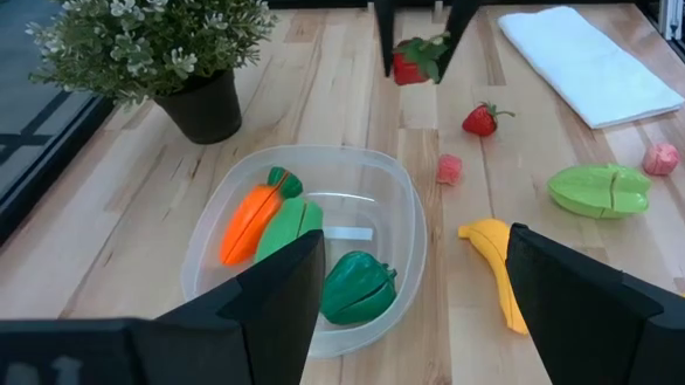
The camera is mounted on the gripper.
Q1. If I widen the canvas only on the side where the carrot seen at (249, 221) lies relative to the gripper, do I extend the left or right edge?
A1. left

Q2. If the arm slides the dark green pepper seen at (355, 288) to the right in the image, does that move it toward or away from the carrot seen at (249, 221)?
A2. away from

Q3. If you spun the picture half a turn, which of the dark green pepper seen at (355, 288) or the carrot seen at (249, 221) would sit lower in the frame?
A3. the carrot

